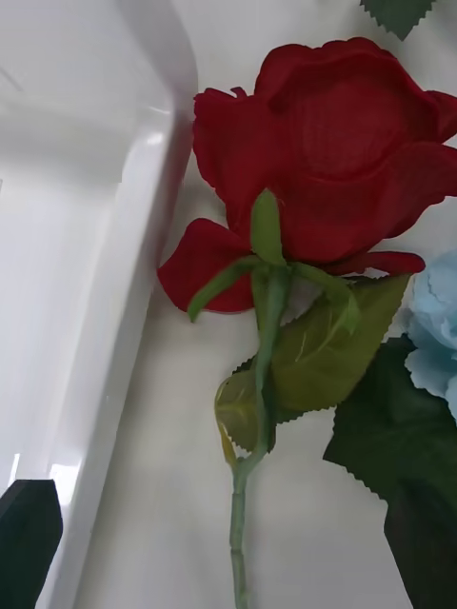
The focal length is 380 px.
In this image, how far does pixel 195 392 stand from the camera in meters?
0.165

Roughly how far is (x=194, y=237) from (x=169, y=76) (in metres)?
0.078

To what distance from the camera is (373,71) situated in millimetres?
93

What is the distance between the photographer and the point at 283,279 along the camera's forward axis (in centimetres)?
12.5

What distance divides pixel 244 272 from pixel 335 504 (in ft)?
0.391

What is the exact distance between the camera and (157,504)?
0.170 metres

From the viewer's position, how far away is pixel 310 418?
167 mm

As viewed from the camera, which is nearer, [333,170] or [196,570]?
[333,170]

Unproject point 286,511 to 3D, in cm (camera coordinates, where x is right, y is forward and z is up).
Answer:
(2.7, 17.1, -9.5)

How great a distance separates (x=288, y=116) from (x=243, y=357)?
0.325ft

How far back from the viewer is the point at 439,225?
0.525 feet

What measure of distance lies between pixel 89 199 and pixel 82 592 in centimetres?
17.9

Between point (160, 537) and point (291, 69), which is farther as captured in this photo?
point (160, 537)

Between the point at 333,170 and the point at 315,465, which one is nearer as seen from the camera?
the point at 333,170

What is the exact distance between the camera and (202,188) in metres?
0.158

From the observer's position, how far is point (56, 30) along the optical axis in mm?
150

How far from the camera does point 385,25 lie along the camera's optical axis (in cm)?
12.5

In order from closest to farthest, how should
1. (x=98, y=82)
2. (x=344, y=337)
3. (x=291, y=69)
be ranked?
(x=291, y=69), (x=344, y=337), (x=98, y=82)

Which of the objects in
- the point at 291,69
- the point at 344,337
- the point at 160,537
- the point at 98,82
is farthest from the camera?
the point at 160,537

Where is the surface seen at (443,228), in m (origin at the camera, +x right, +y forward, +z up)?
(0.094, 0.160, 0.033)

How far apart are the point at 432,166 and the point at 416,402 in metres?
0.090

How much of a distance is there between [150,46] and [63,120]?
0.155 ft

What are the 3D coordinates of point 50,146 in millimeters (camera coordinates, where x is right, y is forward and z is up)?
(-69, 146, 63)
